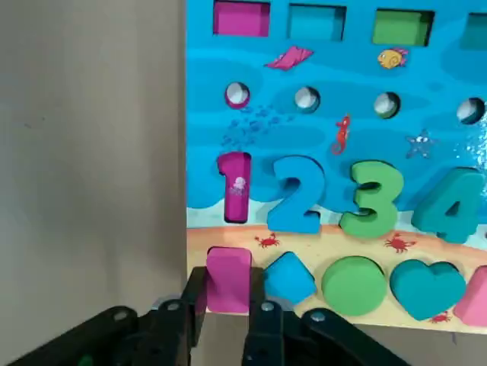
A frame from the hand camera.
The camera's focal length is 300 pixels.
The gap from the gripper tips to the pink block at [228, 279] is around 1.4 cm.
